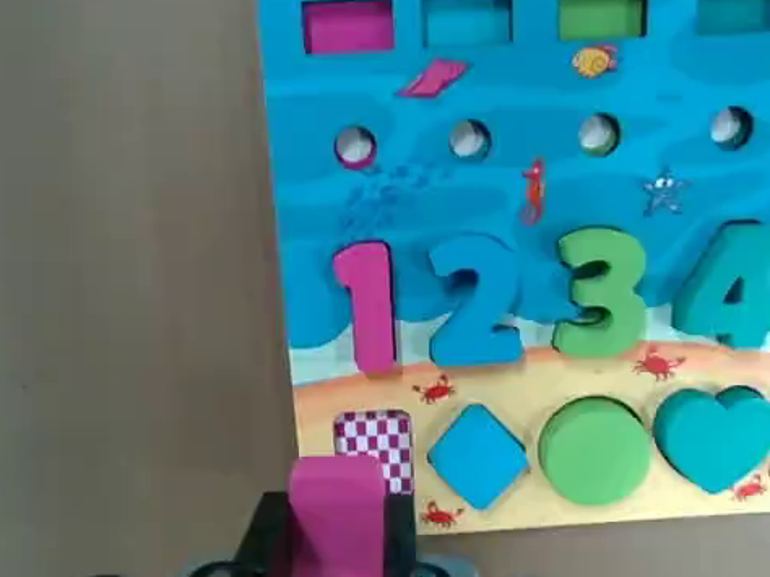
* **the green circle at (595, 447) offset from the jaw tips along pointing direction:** 0.046 meters
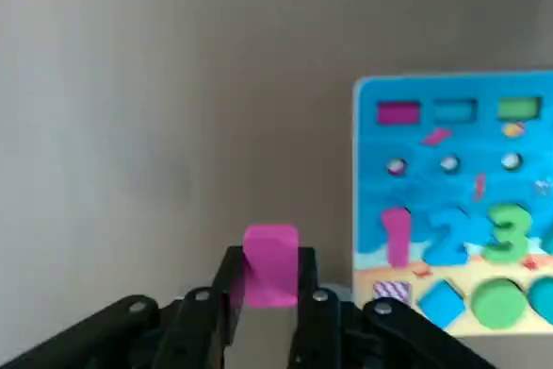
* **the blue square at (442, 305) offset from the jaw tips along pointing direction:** 0.081 meters
